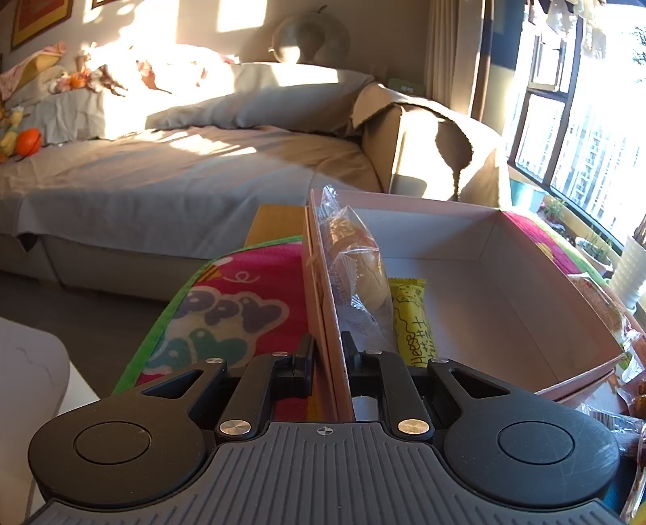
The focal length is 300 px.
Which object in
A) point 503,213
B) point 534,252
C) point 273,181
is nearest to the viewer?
point 534,252

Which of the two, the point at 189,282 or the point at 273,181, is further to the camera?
the point at 273,181

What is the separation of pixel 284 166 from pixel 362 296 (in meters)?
0.619

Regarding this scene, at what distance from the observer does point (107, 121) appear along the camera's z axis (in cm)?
100.4

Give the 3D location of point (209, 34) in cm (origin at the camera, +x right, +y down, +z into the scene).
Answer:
(-54.0, -109.8, 103.1)

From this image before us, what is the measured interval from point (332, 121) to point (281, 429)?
1.168 meters

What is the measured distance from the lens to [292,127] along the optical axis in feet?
3.524

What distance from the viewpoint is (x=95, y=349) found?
678 mm

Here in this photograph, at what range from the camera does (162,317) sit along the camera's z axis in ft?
0.656

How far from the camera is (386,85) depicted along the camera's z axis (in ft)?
3.403

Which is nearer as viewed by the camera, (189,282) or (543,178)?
(189,282)

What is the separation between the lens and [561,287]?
0.181 meters

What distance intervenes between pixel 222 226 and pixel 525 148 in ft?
11.082

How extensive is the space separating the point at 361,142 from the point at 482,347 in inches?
35.90

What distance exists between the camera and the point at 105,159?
0.717m

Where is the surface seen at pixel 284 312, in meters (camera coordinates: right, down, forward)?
(-0.028, 0.033, 0.215)

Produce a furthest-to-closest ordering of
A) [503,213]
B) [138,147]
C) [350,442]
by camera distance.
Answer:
[138,147], [503,213], [350,442]

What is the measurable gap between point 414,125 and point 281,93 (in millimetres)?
686

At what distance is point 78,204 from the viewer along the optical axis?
605 mm

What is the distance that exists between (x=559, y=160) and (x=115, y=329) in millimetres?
3415

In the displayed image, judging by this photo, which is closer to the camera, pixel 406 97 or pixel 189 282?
pixel 189 282

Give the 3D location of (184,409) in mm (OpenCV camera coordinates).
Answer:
(-34, 34, 62)

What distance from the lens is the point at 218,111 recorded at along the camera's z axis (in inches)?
40.79
